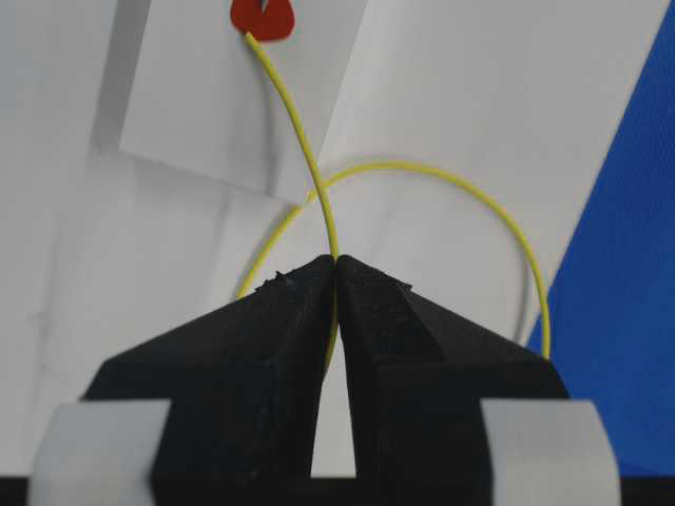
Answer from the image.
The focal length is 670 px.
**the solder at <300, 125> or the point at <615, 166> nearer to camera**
the solder at <300, 125>

